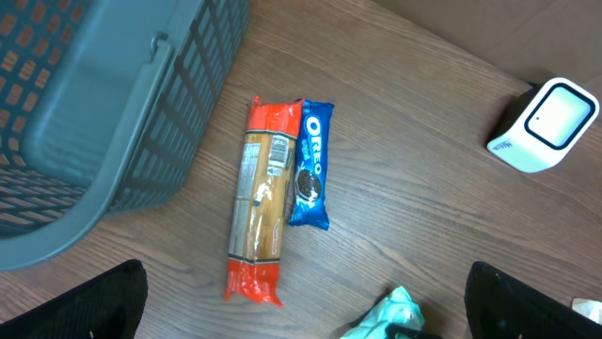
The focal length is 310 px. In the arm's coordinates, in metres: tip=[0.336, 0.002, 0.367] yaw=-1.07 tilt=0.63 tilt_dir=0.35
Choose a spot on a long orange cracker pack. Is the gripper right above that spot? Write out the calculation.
Long orange cracker pack: pixel (275, 119)
Where the gripper would land: (274, 234)
Gap right in the picture ~ -0.002 m
Gap up in the picture ~ 0.164 m
Picture right, in the arm's axes = (cos(yaw), sin(yaw)) = (cos(-1.07), sin(-1.07)) = (0.480, -0.877)
Picture up, in the arm's axes = (-sin(yaw), cos(yaw)) = (0.877, 0.480)
Move = gap right * picture right + gap up * picture up = -0.002 * (0.480, -0.877) + 0.164 * (0.877, 0.480) = (0.143, 0.080) m
New position = tip + move = (0.336, 0.002) + (0.143, 0.080) = (0.479, 0.082) m
Distance to move = sqrt(0.143**2 + 0.080**2) = 0.164 m
Lined up (within 0.02 m)? 0.164 >= 0.02, so no
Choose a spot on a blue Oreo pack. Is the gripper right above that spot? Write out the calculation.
Blue Oreo pack: pixel (310, 215)
Where the gripper would land: (274, 234)
Gap right in the picture ~ 0.052 m
Gap up in the picture ~ 0.028 m
Picture right, in the arm's axes = (cos(yaw), sin(yaw)) = (cos(-1.07), sin(-1.07)) = (0.480, -0.877)
Picture up, in the arm's axes = (-sin(yaw), cos(yaw)) = (0.877, 0.480)
Move = gap right * picture right + gap up * picture up = 0.052 * (0.480, -0.877) + 0.028 * (0.877, 0.480) = (0.050, -0.032) m
New position = tip + move = (0.336, 0.002) + (0.050, -0.032) = (0.386, -0.030) m
Distance to move = sqrt(0.050**2 + (-0.032)**2) = 0.059 m
Lined up (within 0.02 m)? 0.059 >= 0.02, so no
